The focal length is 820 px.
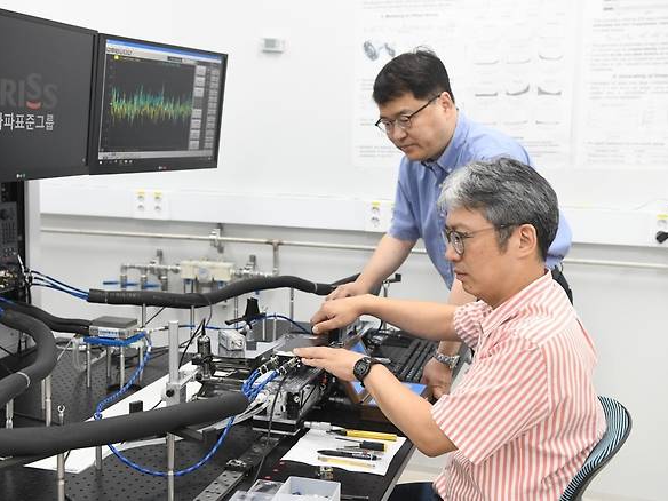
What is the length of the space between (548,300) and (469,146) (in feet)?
3.12

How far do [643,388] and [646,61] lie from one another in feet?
4.26

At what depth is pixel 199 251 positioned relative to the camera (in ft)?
12.4

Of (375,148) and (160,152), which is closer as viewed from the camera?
(160,152)

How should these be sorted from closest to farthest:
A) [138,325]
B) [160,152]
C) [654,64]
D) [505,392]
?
[505,392] < [138,325] < [160,152] < [654,64]

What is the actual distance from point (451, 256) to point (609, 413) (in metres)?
0.48

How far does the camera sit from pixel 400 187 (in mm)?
2772

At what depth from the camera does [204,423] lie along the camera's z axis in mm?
1361

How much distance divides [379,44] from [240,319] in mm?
1608

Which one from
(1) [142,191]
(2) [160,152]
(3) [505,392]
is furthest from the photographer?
(1) [142,191]

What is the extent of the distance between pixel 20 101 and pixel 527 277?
4.26 feet

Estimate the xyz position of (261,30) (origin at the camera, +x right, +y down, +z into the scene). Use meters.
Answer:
(-0.32, -0.96, 3.57)

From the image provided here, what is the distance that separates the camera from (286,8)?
3.52m

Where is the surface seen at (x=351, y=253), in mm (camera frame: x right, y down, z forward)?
(77, 12, 3590)

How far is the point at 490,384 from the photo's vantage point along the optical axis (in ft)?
4.73

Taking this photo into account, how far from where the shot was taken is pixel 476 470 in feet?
5.12

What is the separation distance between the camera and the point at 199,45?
11.9 ft

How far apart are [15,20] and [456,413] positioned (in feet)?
4.47

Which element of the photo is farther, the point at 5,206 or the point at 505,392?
the point at 5,206

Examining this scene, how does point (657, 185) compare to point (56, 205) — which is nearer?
point (657, 185)

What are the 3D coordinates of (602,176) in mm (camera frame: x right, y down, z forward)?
(1061, -292, 3266)

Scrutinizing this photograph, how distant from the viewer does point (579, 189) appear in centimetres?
330

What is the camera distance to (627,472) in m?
3.39
